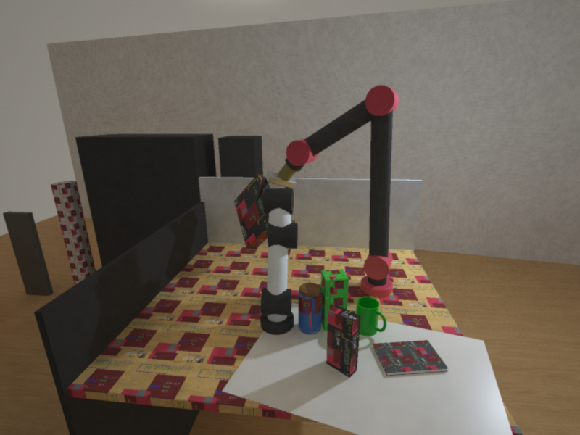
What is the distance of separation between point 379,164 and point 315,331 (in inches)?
23.86

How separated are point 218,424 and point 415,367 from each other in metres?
1.251

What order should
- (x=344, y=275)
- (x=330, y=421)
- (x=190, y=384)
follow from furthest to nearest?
1. (x=344, y=275)
2. (x=190, y=384)
3. (x=330, y=421)

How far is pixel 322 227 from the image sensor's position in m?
1.692

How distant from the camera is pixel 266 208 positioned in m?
1.043

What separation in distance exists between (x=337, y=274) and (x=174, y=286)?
714mm

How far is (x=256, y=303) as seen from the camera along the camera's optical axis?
3.968 feet

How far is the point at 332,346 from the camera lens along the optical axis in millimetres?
877

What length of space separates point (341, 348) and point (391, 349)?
194 millimetres

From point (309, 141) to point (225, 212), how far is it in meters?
0.736

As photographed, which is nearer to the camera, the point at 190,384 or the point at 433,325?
the point at 190,384

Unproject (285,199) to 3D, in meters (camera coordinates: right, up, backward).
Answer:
(-0.015, 0.057, -1.030)

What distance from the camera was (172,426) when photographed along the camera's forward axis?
1.429m

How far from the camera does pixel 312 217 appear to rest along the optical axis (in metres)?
1.682

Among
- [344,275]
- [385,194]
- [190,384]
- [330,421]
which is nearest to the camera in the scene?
[330,421]

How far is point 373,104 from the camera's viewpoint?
41.78 inches

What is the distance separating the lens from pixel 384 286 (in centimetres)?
125.5

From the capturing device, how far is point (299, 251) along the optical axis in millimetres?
1663

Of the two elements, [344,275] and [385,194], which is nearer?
[344,275]

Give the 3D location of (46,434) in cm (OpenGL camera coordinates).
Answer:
(-123.1, -109.9, -161.9)

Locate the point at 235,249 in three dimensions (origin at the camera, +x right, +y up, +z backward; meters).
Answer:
(-0.292, -0.168, -1.708)

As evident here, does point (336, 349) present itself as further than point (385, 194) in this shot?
No

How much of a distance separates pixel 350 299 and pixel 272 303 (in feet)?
1.193
